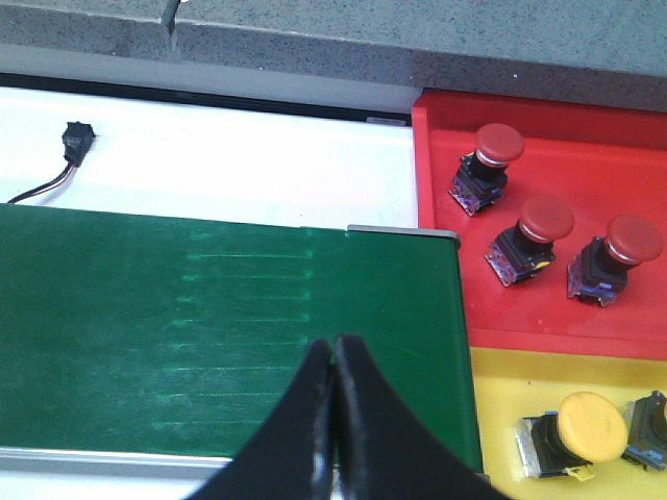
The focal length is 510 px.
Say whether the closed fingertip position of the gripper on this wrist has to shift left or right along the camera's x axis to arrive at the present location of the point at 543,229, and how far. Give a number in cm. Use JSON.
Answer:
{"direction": "right", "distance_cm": 14.4}

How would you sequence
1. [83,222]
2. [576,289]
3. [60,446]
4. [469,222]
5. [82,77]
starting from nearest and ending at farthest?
[60,446] → [83,222] → [576,289] → [469,222] → [82,77]

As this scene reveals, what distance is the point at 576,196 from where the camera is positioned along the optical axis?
1.547 ft

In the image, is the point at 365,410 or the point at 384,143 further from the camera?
the point at 384,143

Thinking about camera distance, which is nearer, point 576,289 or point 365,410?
point 365,410

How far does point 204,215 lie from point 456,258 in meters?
0.210

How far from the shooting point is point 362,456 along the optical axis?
6.9cm

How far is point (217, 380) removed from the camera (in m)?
0.289

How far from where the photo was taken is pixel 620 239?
35.5 cm

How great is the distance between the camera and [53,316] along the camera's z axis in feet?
0.982

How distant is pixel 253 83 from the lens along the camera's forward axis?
0.481 m

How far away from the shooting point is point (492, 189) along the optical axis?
1.390 feet

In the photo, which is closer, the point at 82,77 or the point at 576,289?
the point at 576,289

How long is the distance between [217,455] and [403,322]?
130 millimetres

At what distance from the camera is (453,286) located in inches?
13.14

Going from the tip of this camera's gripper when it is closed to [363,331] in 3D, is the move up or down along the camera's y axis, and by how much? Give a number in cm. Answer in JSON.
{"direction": "down", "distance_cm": 2.5}

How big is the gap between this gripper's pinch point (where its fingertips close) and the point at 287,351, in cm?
19.0

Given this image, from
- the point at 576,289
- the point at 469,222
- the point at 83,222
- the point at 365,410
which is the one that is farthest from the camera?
the point at 469,222

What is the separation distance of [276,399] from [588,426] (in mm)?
171

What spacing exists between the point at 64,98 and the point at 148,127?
8.8 centimetres

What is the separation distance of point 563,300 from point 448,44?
8.96 inches

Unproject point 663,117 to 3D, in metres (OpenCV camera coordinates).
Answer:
(0.306, -0.111, 0.475)

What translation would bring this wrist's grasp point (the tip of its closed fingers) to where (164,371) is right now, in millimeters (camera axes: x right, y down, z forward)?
(-96, 43, 172)

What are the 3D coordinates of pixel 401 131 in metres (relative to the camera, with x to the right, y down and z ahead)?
(0.070, -0.104, 0.502)

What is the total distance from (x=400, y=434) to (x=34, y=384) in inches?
10.62

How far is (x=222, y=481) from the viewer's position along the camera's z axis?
0.064 meters

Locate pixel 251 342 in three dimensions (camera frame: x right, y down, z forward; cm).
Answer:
(-4.6, 6.1, 30.2)
